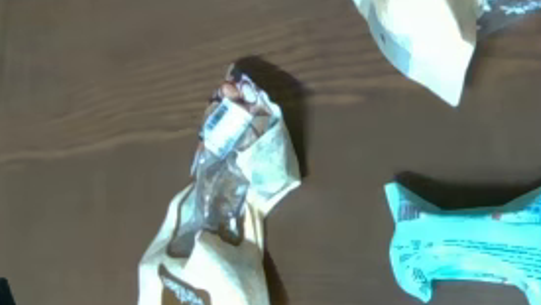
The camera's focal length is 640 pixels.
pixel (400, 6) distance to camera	40.2cm
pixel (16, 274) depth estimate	67.0cm
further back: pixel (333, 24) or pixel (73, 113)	pixel (73, 113)
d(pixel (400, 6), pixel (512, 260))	17.0cm
